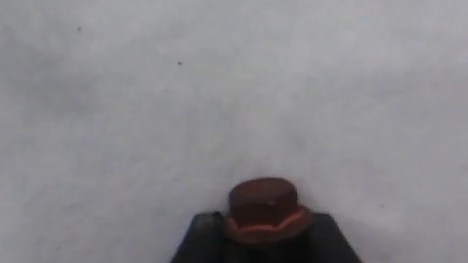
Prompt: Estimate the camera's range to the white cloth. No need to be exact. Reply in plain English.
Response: Measured from the camera, the white cloth is 0.11 m away.

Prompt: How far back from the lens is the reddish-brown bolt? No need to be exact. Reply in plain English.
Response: The reddish-brown bolt lies at roughly 0.10 m from the camera.

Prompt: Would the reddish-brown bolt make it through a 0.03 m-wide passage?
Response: Yes

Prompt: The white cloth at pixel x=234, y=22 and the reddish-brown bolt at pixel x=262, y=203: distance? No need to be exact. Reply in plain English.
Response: Measured point to point, the white cloth and the reddish-brown bolt are 0.04 m apart.

